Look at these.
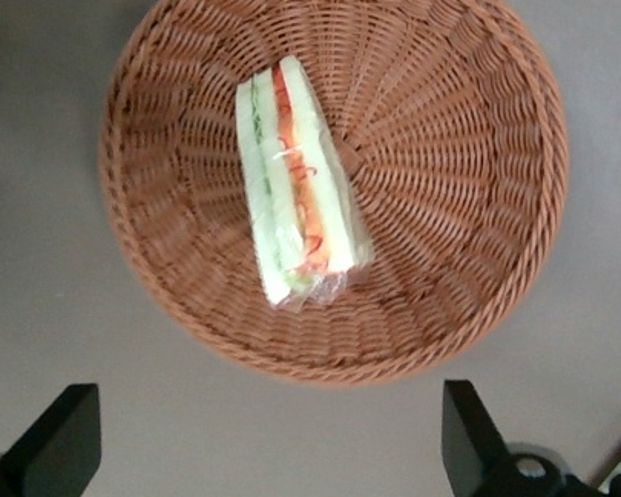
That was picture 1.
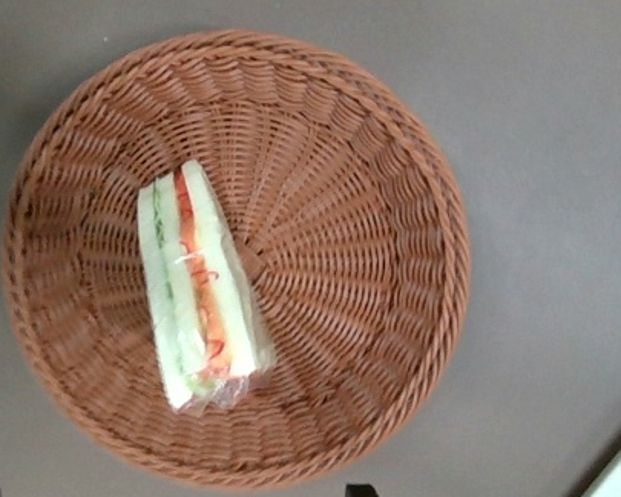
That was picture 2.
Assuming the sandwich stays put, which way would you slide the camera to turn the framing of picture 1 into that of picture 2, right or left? right
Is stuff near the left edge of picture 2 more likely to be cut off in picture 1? no
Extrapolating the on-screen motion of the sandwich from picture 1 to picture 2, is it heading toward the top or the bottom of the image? the bottom
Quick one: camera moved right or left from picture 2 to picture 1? left
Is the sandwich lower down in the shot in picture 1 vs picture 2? no
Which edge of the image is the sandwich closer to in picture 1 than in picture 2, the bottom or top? top
